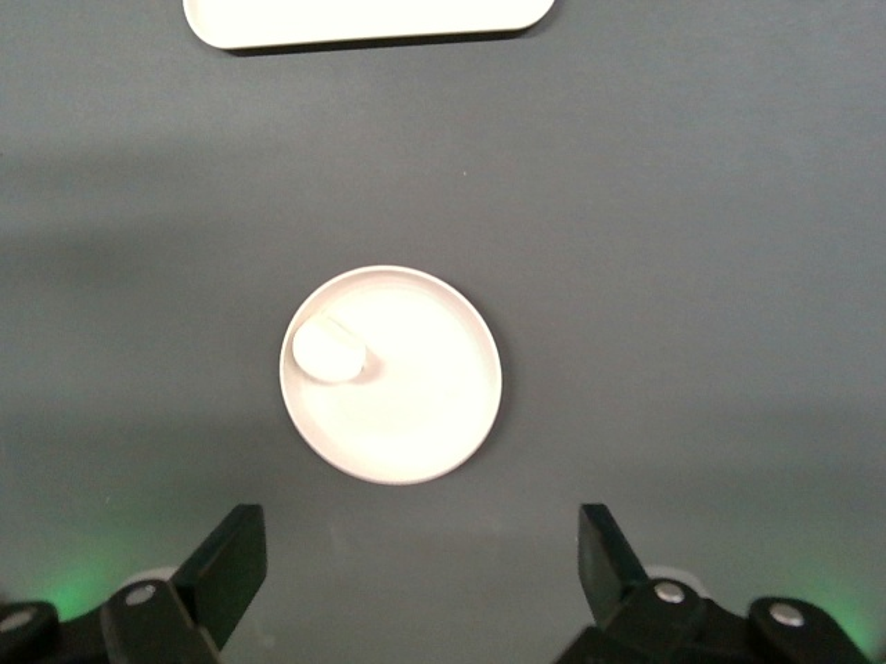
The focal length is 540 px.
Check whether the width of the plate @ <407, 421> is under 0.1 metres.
No
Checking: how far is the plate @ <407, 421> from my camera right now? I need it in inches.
19.4 inches
